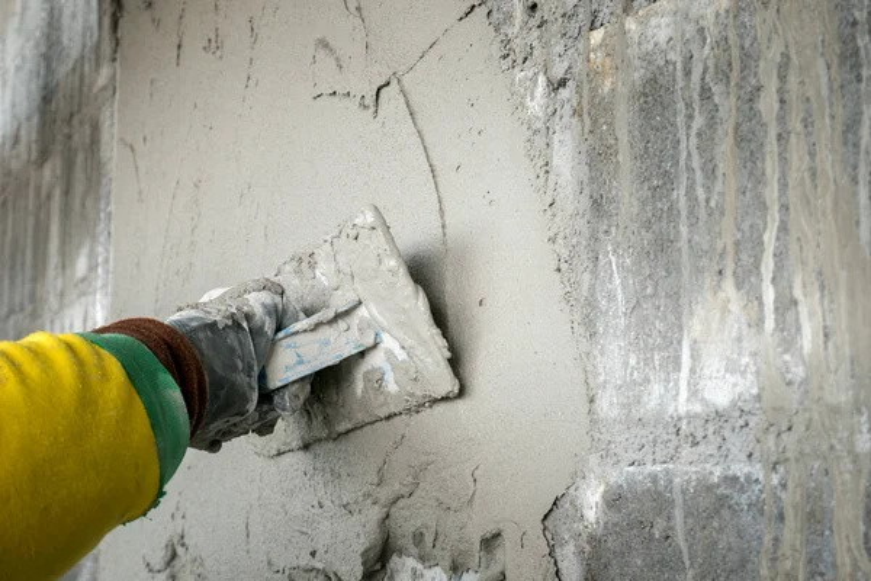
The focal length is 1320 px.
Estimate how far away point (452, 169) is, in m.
0.882
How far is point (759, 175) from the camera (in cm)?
71.8
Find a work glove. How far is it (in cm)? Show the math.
Position in the image: (235, 355)
Opposite edges: (217, 451), (246, 282)
Size in pixels = √((246 - 217)² + (451 - 282)²) = 171 px
True size ≈ 11.1 cm
Depth = focal length × true size / size in pixels = 1320 × 11.1 / 171 = 85.7 cm
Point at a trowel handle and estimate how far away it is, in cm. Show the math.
Position in the image: (320, 343)
Opposite edges: (266, 371), (370, 317)
Size in pixels = √((370 - 266)² + (371 - 317)²) = 117 px
True size ≈ 7.8 cm
Depth = focal length × true size / size in pixels = 1320 × 7.8 / 117 = 88.0 cm
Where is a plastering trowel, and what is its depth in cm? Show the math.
Position in the image: (353, 340)
Opposite edges: (321, 439), (379, 212)
Size in pixels = √((379 - 321)² + (439 - 212)²) = 234 px
True size ≈ 15.4 cm
Depth = focal length × true size / size in pixels = 1320 × 15.4 / 234 = 86.9 cm
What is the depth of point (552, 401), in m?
0.807
